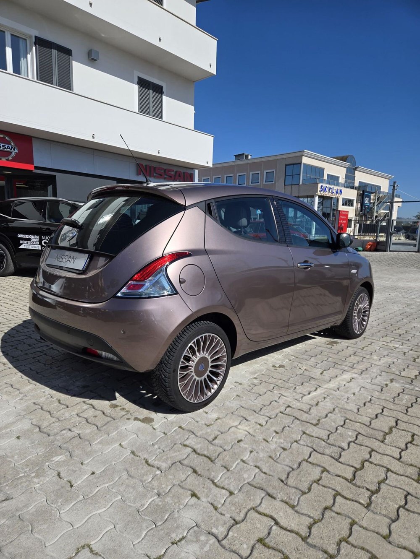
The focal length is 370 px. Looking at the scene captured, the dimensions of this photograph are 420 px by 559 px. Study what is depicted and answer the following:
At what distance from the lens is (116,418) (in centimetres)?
272

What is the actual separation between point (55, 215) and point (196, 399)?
20.9 feet

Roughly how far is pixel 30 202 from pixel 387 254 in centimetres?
1887

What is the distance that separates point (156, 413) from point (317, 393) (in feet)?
4.67

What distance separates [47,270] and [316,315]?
2.70 meters

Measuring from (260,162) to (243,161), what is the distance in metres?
2.47

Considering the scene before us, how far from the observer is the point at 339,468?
2256 mm

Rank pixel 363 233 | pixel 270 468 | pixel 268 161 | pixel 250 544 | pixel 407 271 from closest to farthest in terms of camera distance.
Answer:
pixel 250 544 < pixel 270 468 < pixel 407 271 < pixel 363 233 < pixel 268 161

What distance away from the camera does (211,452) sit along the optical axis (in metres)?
2.35

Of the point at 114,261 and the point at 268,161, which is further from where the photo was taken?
the point at 268,161

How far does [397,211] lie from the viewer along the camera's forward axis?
184 ft

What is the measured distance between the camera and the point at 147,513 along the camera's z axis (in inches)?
73.4

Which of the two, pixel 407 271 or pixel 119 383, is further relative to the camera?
pixel 407 271

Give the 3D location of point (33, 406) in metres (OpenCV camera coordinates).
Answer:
(-1.38, 0.99, 2.86)

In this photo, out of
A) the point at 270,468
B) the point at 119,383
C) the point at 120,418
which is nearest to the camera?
the point at 270,468

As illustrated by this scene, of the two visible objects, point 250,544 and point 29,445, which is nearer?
point 250,544

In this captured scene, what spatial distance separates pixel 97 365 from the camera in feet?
12.1

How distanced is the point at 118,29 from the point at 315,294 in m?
12.7

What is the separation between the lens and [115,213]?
2.84m

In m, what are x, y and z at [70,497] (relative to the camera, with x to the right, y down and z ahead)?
(-0.75, 1.17, 1.96)

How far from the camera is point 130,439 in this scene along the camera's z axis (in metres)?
2.47

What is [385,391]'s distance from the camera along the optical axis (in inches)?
131

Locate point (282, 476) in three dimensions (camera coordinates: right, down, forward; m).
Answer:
(0.43, 1.17, 2.16)
